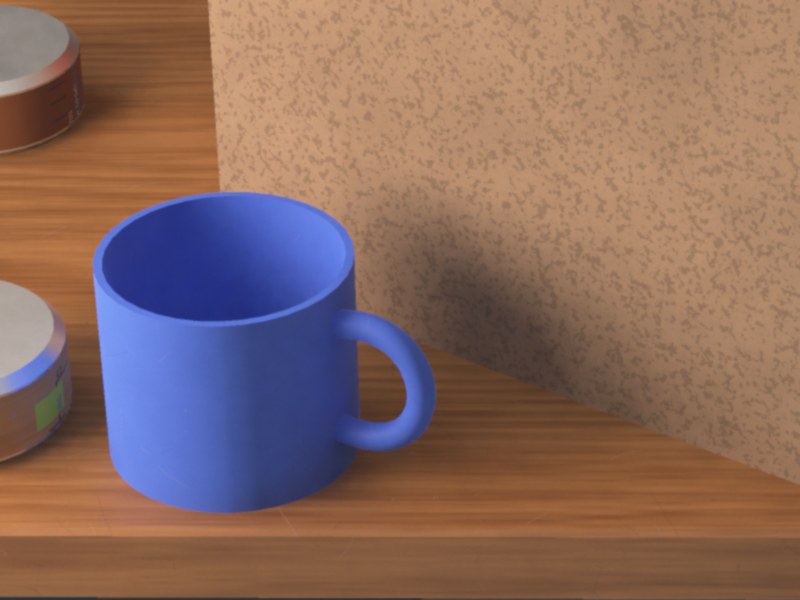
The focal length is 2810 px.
Please tell me the depth of the mug at 247,377 as seen from the camera. Answer in a sentence.
It's about 94.4 cm away.
Depth estimate for the point at 510,282, please. Answer in a sentence.
I'd say 101.9 cm.
Give me the range from the camera to the point at 217,102. Tell me briefly.
About 107.0 cm.
distance the mug at 247,377 and the point at 453,256
Tell me briefly.
Roughly 12.0 cm in a straight line.
i need the depth for the point at 297,499
Tell me briefly.
Depth: 97.7 cm.
What's the z-distance of the point at 183,242 from the camera? Tell me briefly.
101.1 cm or so.
